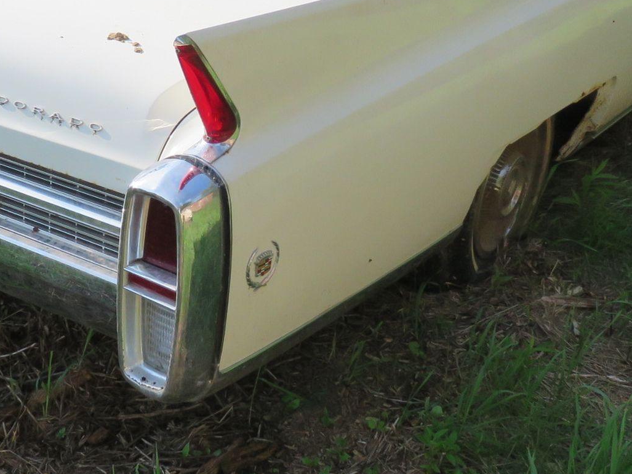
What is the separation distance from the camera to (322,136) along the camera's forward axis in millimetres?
1744

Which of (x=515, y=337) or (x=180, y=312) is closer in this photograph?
(x=180, y=312)

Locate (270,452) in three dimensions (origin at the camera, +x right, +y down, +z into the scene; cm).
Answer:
(-10, 47, 223)

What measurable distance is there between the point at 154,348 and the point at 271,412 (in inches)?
29.0

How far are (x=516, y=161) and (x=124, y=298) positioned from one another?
4.56ft

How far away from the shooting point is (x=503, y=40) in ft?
7.43

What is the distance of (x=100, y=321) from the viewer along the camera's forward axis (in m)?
1.81

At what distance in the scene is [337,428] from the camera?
7.68 feet

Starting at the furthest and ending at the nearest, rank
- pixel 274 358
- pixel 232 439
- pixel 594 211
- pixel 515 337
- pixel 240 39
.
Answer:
pixel 594 211, pixel 515 337, pixel 232 439, pixel 274 358, pixel 240 39

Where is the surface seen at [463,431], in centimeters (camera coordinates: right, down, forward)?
(33, 44, 233)

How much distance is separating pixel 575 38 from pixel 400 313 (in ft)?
2.80

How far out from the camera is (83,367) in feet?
7.64

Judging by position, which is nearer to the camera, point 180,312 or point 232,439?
point 180,312

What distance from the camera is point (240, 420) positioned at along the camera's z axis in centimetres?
231

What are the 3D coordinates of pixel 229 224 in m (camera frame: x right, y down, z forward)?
(-0.14, -0.02, 1.58)

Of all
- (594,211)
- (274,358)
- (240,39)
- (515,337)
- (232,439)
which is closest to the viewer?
(240,39)

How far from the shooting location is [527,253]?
10.4ft

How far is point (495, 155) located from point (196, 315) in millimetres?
1016

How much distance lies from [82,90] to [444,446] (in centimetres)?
114

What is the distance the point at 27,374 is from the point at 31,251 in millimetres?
623

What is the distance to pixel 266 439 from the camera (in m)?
2.26

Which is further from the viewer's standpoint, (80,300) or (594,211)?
(594,211)

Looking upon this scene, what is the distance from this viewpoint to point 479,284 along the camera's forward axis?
114 inches
